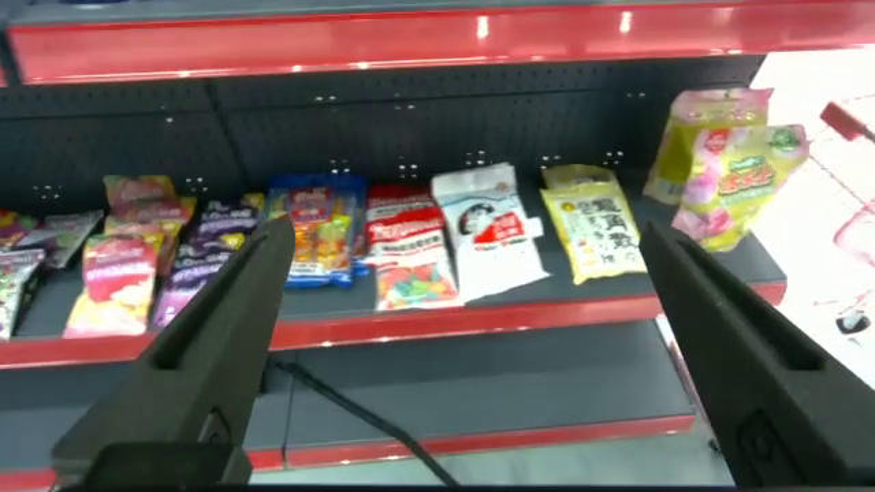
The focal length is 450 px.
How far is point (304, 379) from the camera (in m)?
0.97
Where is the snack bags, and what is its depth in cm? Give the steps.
Position in the image: (409, 267)
Endpoints: (367, 255), (445, 240)
Span in pixels = sqrt((445 - 367)^2 + (255 - 240)^2) = 79 px
Physical span ≈ 12.0 cm
Distance = focal length * physical span / span in pixels = 450 * 12.0 / 79 = 68.4 cm
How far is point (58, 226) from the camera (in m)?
0.76
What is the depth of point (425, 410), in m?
0.94
